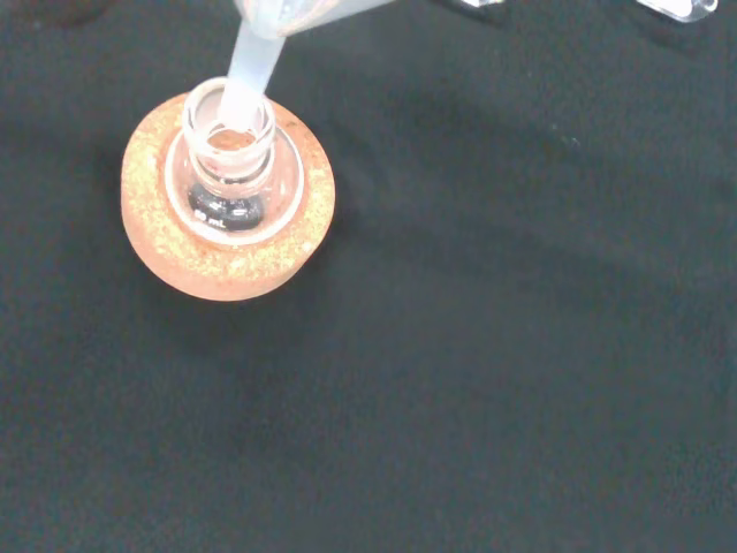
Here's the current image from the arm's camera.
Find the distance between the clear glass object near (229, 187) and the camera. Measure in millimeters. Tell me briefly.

Its depth is about 245 mm.

